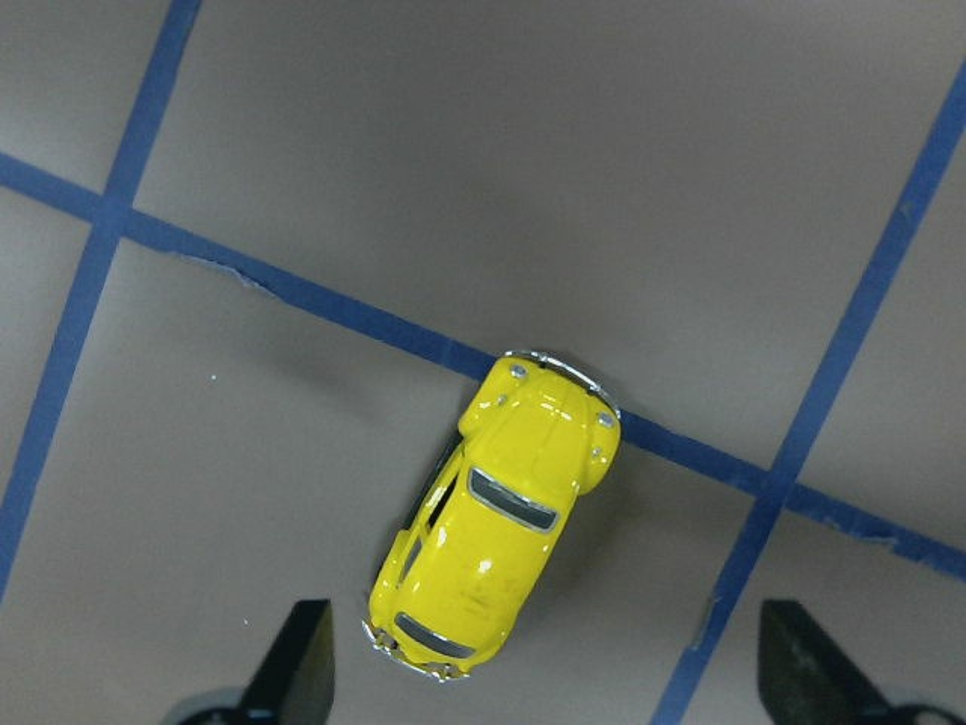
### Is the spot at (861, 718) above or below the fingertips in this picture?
Below

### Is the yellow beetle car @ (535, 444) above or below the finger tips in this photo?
Above

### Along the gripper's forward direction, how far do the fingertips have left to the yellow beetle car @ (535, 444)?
Around 5.0 cm

